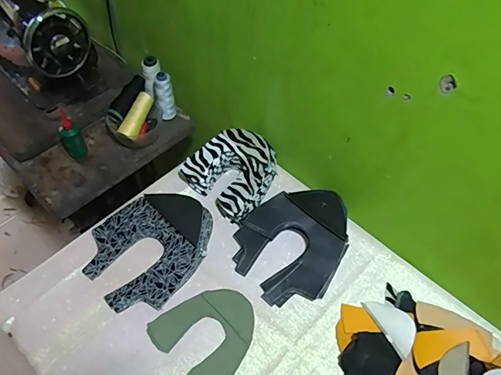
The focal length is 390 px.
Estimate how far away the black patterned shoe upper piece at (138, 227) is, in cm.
71.8
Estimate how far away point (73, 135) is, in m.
0.816
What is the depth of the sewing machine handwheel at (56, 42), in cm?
80.0
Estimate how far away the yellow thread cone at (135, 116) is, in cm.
85.9
